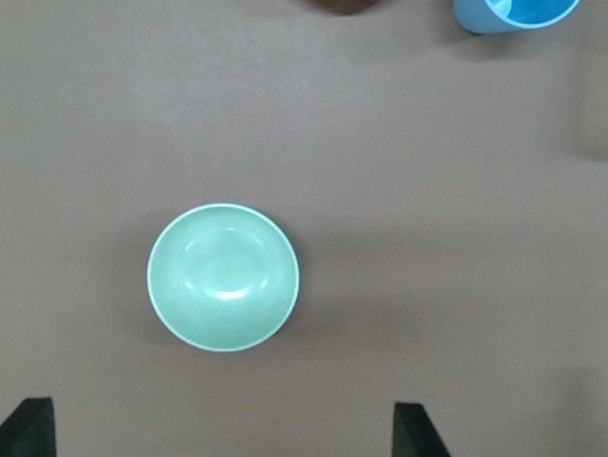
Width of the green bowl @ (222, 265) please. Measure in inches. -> 5.5 in
